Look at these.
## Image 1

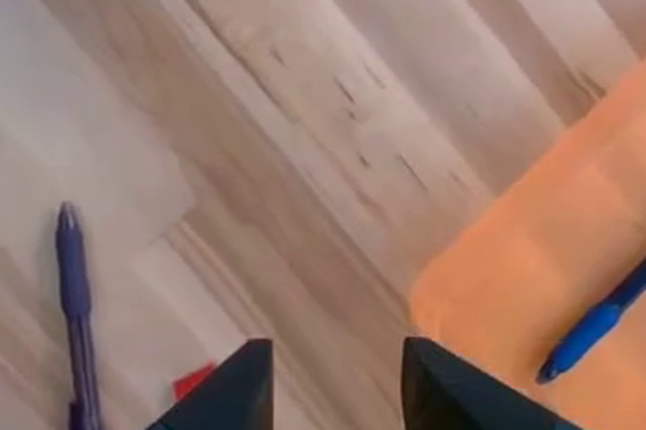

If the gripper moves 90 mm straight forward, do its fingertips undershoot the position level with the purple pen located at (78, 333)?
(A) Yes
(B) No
(A) Yes
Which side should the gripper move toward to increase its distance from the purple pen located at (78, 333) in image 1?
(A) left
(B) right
(B) right
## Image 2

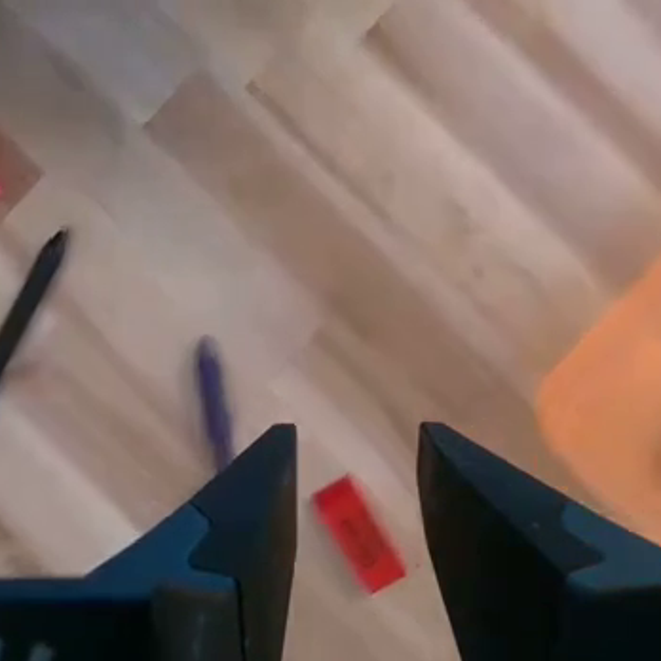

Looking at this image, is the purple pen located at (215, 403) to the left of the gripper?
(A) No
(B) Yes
(B) Yes
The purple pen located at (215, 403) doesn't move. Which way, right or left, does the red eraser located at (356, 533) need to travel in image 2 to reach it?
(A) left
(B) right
(A) left
